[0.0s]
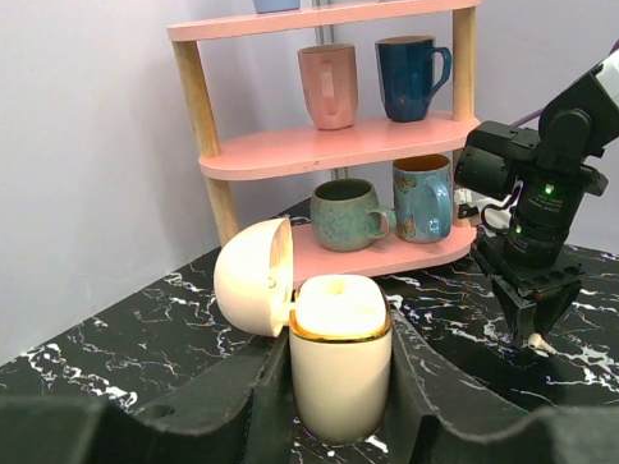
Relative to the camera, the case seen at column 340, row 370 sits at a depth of 10cm.
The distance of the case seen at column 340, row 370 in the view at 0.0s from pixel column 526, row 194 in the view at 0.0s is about 41cm.
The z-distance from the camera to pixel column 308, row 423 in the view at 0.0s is 11cm.
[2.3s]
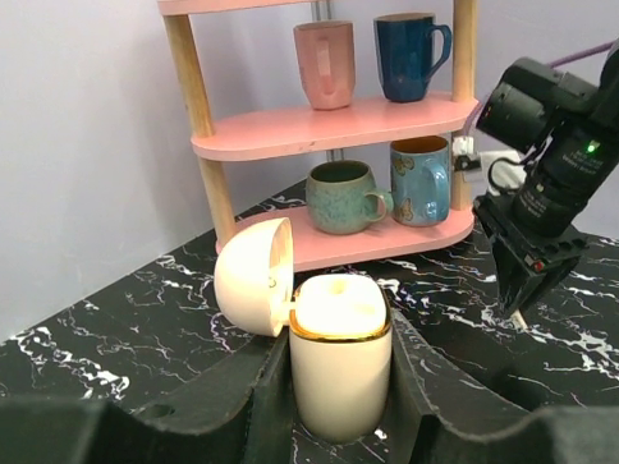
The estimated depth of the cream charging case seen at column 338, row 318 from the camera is 10cm.
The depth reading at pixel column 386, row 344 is 10cm.
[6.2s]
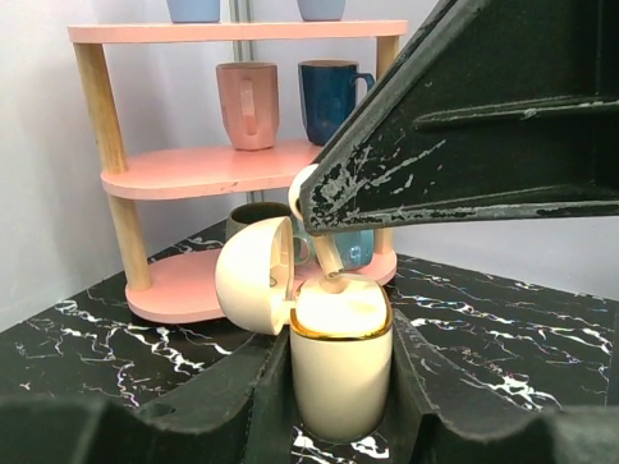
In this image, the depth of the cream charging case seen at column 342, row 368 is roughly 10cm.
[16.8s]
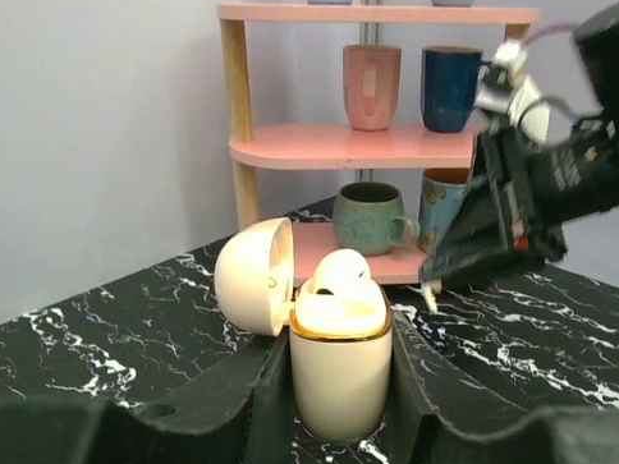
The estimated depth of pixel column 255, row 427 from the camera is 7cm.
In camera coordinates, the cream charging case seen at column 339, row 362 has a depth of 10cm.
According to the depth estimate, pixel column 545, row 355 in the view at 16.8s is 56cm from the camera.
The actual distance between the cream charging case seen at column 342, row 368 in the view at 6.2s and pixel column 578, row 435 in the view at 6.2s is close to 7cm.
